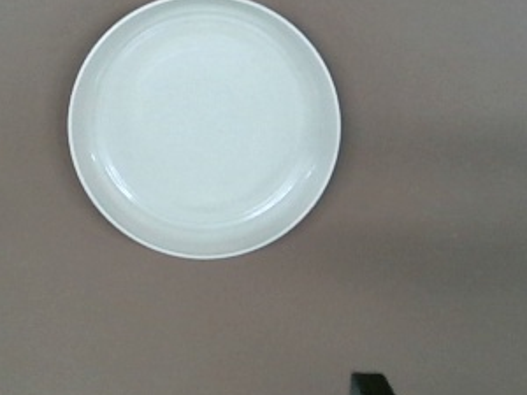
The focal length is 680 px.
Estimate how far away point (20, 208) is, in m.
0.54
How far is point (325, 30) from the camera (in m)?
0.50
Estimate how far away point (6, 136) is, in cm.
52.6
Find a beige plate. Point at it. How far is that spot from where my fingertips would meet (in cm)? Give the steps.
Where the fingertips would meet: at (156, 387), depth: about 16.4 cm
Beige plate: at (204, 125), depth: about 51.5 cm
Forward = object depth - fingertip depth = 51.5 - 16.4 = 35.1 cm
Right of the fingertips: about 1.3 cm
Down from the fingertips: about -7.0 cm
Total distance = sqrt(forward^2 + right^2 + down^2) = sqrt(35.1^2 + 1.3^2 + (-7.0)^2) = 35.8 cm
